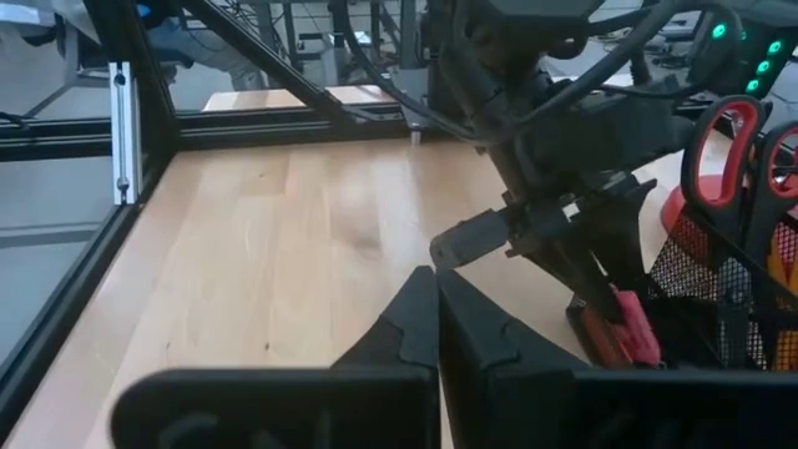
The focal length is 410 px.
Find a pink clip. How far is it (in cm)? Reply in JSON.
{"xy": [639, 342], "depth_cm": 23.8}
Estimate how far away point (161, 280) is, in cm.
32.9
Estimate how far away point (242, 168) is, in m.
0.465
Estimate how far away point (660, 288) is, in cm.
27.6
